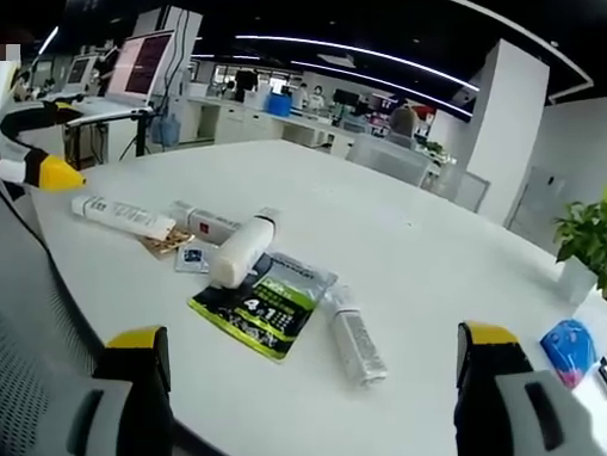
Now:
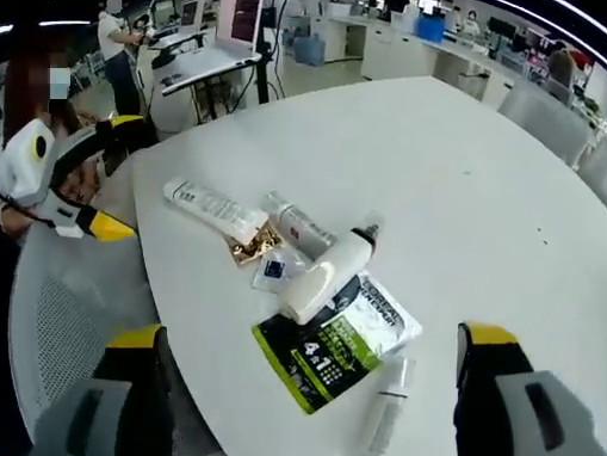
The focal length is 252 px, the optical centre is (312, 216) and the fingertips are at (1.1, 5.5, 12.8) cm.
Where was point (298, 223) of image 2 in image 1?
[206, 219]
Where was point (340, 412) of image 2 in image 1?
[309, 349]
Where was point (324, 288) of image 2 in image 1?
[245, 257]
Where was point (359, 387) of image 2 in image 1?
[312, 324]
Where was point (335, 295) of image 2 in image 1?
[253, 265]
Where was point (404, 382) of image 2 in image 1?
[348, 301]
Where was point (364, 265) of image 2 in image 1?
[268, 245]
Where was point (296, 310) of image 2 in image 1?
[233, 267]
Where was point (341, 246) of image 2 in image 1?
[246, 229]
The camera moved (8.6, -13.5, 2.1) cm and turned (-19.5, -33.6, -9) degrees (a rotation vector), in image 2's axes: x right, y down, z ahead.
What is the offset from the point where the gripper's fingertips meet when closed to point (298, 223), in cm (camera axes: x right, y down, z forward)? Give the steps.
Same point in image 1: (206, 219)
Lens distortion: small
Without the rotation = (206, 219) rotated by (19.5, 33.6, 9) degrees = (367, 125)
Parallax in y = 125 - 223 = -98 px
Pixels from centre = 125 - 216 = -91 px
Depth = (focal length * move down - pixels from centre * move ahead) / parallax = (252 * (-13.5) - (-91) * 2.1) / (-98) = (-3402 - (-191.1)) / (-98) = -3210.9 / (-98) = 32.8 cm
Right of the camera = (x - centre x) * depth / focal length = (298 - 312) * 32.8 / 252 = -1.8 cm
Down from the camera = (y - centre y) * depth / focal length = (223 - 216) * 32.8 / 252 = 0.9 cm
From the fingertips = (right, down, depth) - fingertips = (-1.8, 0.9, 32.8) - (1.1, 5.5, 12.8) = (-2.9, -4.6, 20.0) cm
Between the fingers? no
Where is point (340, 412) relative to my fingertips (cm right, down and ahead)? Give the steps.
Same point in image 1: (309, 349)
Lens distortion: too large to triangulate
Depth by eye ~ 19.6 cm
Right of the camera ~ 2.8 cm
Down from the camera ~ 19.7 cm
From the fingertips = (right, down, depth) - fingertips = (2.8, 19.7, 19.6) - (1.1, 5.5, 12.8) = (1.7, 14.2, 6.8) cm
Between the fingers? no
